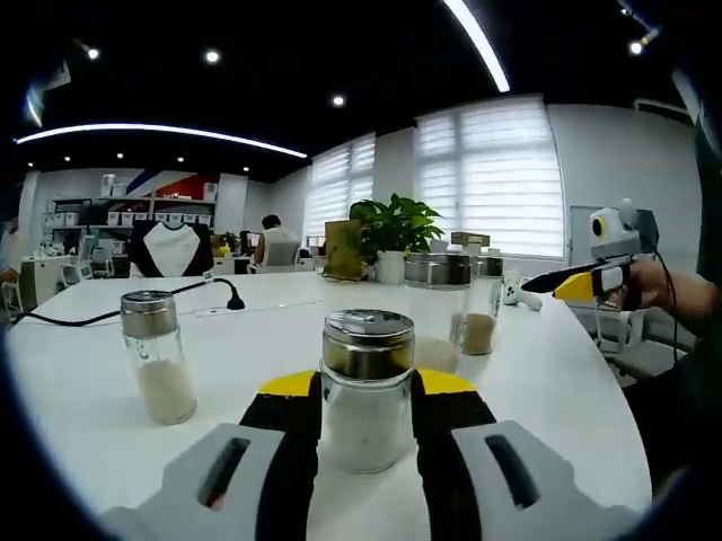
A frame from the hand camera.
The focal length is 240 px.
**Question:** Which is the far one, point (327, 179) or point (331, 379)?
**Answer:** Point (327, 179)

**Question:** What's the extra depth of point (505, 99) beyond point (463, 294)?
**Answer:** 1.66 meters

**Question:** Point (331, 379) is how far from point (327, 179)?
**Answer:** 4.09 meters

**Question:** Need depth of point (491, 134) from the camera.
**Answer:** 2.02 meters

